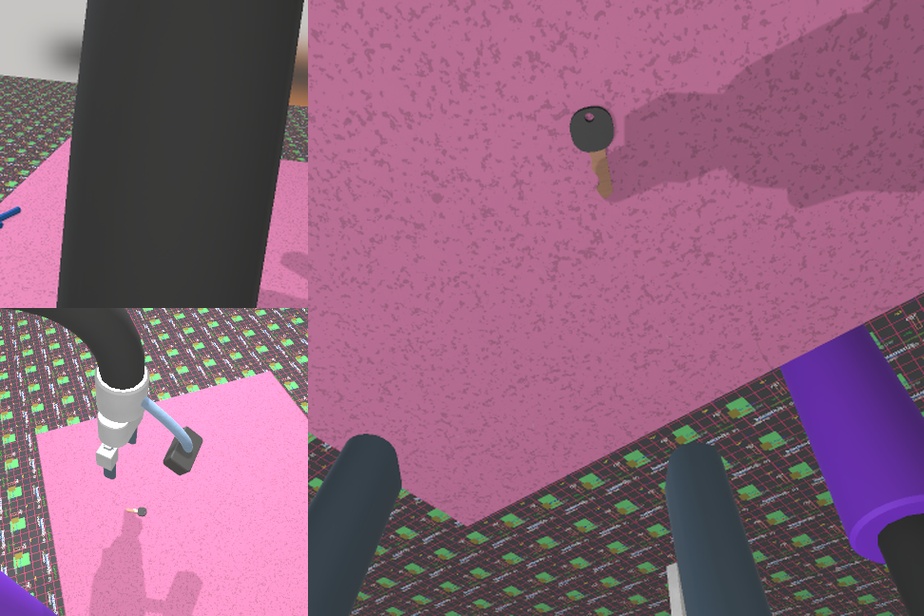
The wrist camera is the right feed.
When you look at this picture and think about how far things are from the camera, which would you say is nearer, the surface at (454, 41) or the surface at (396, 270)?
surface at (454, 41)

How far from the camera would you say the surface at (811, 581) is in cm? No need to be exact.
195

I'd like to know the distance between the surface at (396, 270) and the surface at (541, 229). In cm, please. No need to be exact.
8

